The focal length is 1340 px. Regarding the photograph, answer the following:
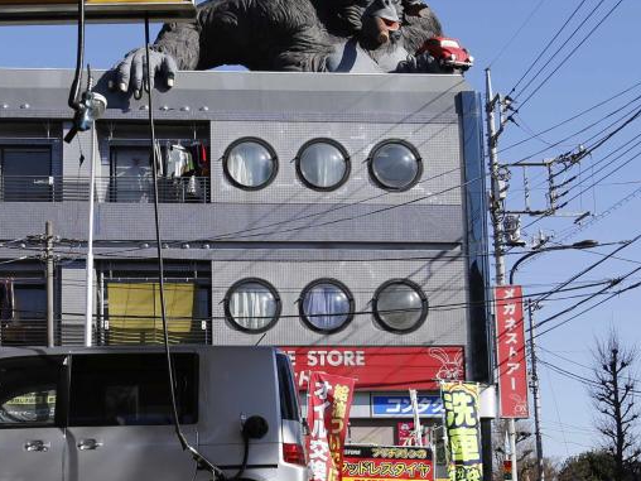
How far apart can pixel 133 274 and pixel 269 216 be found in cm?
410

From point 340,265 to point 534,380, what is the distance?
56.2 feet

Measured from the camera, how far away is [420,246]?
37.4m

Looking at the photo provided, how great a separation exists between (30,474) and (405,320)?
84.0 feet

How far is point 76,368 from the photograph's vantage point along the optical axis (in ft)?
39.7

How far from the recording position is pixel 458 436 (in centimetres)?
2366

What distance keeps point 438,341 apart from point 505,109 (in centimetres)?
1048

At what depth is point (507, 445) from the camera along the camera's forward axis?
4435cm

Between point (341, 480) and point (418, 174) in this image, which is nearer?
point (341, 480)

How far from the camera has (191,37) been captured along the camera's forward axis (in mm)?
39339

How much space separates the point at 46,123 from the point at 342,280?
364 inches

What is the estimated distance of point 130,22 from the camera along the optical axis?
10227 mm

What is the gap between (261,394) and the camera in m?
12.1

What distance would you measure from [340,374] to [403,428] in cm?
220

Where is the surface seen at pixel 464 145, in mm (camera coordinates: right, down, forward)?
(4053, -2656, 37780)

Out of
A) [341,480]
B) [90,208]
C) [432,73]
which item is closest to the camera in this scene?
[341,480]

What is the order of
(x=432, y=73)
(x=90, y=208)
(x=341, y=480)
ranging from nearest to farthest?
(x=341, y=480) → (x=90, y=208) → (x=432, y=73)

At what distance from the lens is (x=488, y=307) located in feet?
122

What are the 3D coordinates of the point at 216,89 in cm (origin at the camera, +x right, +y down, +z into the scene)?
(-291, -423, 3743)

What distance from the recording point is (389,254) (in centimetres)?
3719

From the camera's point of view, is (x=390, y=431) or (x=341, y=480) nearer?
(x=341, y=480)

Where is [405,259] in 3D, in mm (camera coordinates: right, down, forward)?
(2359, 525, 37268)
